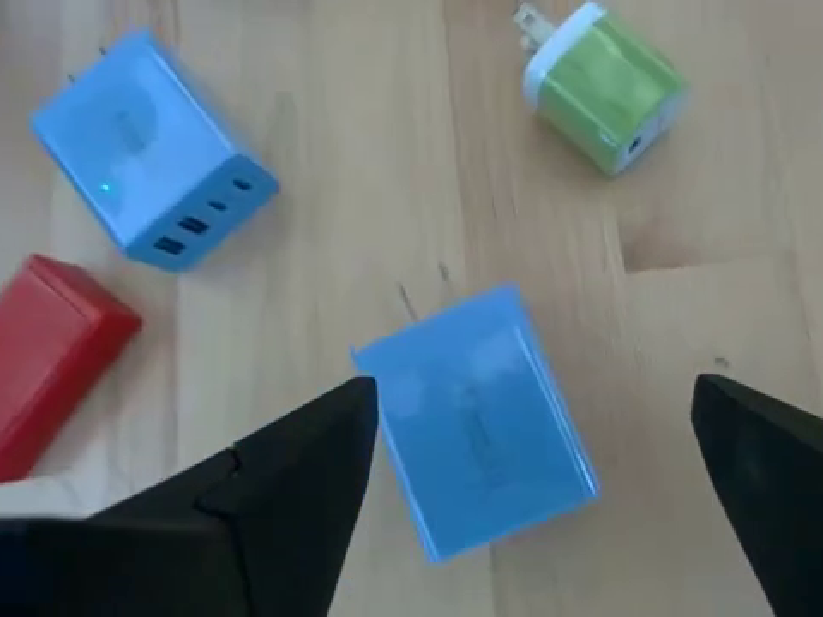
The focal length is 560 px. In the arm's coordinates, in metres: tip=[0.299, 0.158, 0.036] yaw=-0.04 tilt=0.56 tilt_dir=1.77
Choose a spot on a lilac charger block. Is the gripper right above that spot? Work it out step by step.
Lilac charger block: at (477, 422)
Where the gripper would land: (549, 403)
Offset right in the image ≈ -0.017 m
Offset up in the image ≈ -0.005 m
Image right, in the arm's axes = (cos(yaw), sin(yaw)) = (cos(-0.04), sin(-0.04)) = (0.999, -0.040)
Image up, in the arm's axes = (-sin(yaw), cos(yaw)) = (0.040, 0.999)
Move = offset right × image right + offset up × image up = -0.017 × (0.999, -0.040) + (-0.005) × (0.040, 0.999) = (-0.017, -0.004) m
Target = tip + move = (0.299, 0.158) + (-0.017, -0.004) = (0.282, 0.154) m
Length of the move = √((-0.017)² + (-0.004)²) = 0.017 m
Lined up (within 0.02 m)? 0.017 < 0.02, so yes
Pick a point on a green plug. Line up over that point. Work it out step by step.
Green plug: at (604, 86)
Where the gripper would land: (549, 403)
Offset right in the image ≈ 0.016 m
Offset up in the image ≈ 0.081 m
Image right, in the arm's axes = (cos(yaw), sin(yaw)) = (cos(-0.04), sin(-0.04)) = (0.999, -0.040)
Image up, in the arm's axes = (-sin(yaw), cos(yaw)) = (0.040, 0.999)
Move = offset right × image right + offset up × image up = 0.016 × (0.999, -0.040) + 0.081 × (0.040, 0.999) = (0.019, 0.080) m
Target = tip + move = (0.299, 0.158) + (0.019, 0.080) = (0.318, 0.238) m
Length of the move = √(0.019² + 0.080²) = 0.082 m
Lined up already (within 0.02 m)? 0.082 ≥ 0.02, so no
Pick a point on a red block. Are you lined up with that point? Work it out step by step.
Red block: at (30, 365)
Where the gripper would land: (549, 403)
Offset right in the image ≈ -0.154 m
Offset up in the image ≈ 0.011 m
Image right, in the arm's axes = (cos(yaw), sin(yaw)) = (cos(-0.04), sin(-0.04)) = (0.999, -0.040)
Image up, in the arm's axes = (-sin(yaw), cos(yaw)) = (0.040, 0.999)
Move = offset right × image right + offset up × image up = -0.154 × (0.999, -0.040) + 0.011 × (0.040, 0.999) = (-0.153, 0.017) m
Target = tip + move = (0.299, 0.158) + (-0.153, 0.017) = (0.146, 0.175) m
Length of the move = √((-0.153)² + 0.017²) = 0.154 m
Lined up (within 0.02 m)? 0.154 ≥ 0.02, so no
